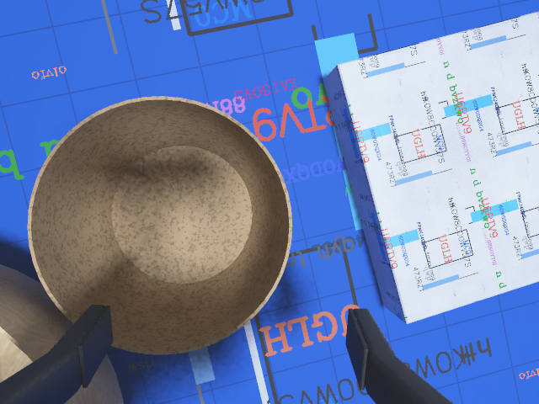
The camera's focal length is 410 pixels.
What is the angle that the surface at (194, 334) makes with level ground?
88 degrees
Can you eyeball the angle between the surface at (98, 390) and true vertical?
5 degrees
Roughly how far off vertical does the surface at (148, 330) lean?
4 degrees
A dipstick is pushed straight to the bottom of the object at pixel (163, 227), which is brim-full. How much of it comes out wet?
8 cm
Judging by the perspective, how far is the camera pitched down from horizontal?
84 degrees
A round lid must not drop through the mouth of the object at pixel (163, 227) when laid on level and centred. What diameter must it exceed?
11 cm
